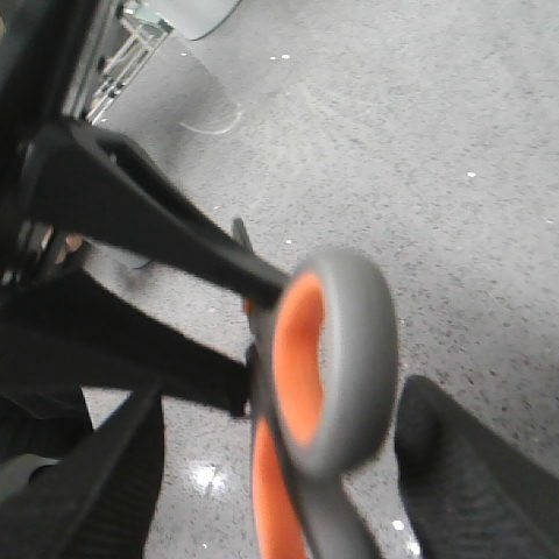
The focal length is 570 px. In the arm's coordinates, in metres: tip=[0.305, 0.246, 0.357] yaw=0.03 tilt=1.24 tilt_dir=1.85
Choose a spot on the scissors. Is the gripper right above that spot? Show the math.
Scissors: pixel (320, 418)
Spot straight below the gripper: (286, 422)
Error right in the image ~ 0.018 m
Error up in the image ~ -0.013 m
Image right, in the arm's axes = (cos(yaw), sin(yaw)) = (cos(0.03), sin(0.03)) = (1.000, 0.030)
Image up, in the arm's axes = (-sin(yaw), cos(yaw)) = (-0.030, 1.000)
Move = error right * image right + error up * image up = 0.018 * (1.000, 0.030) + (-0.013) * (-0.030, 1.000) = (0.018, -0.012) m
Target = tip + move = (0.305, 0.246) + (0.018, -0.012) = (0.323, 0.234) m
Distance to move = sqrt(0.018**2 + (-0.012)**2) = 0.022 m
Lined up (within 0.02 m)? 0.022 >= 0.02, so no
